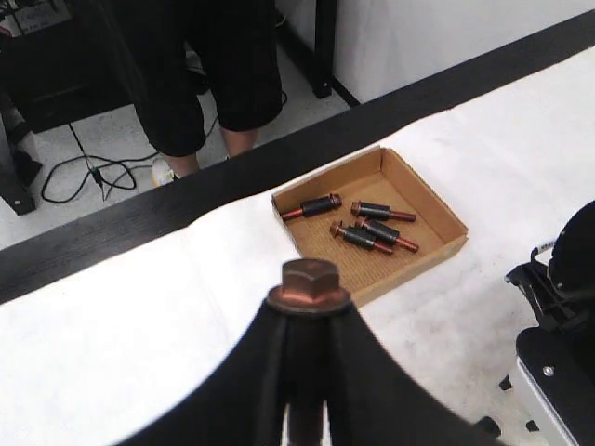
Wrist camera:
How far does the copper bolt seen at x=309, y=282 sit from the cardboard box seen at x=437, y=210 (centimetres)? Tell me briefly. approx 43.0 centimetres
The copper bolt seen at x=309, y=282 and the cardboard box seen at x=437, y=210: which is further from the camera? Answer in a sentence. The cardboard box lies farther out.
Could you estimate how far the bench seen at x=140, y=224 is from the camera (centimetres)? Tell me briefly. Maybe 54.3 centimetres.
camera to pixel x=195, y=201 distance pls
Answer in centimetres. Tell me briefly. Close to 56.1 centimetres.
